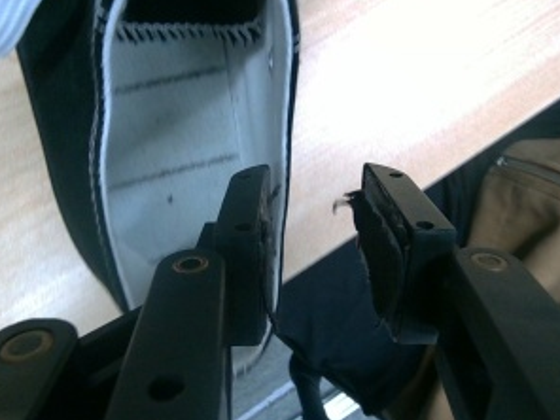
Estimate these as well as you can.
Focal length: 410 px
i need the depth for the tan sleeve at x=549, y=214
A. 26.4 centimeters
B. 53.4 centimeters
A. 26.4 centimeters

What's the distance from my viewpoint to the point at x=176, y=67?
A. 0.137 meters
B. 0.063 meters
A. 0.137 meters

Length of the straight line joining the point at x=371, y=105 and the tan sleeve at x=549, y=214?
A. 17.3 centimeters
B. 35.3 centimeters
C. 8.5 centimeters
A. 17.3 centimeters

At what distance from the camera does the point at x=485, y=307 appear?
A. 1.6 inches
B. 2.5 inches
B. 2.5 inches

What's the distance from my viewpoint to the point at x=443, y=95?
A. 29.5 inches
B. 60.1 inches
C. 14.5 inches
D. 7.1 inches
D. 7.1 inches

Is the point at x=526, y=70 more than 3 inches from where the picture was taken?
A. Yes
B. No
A. Yes

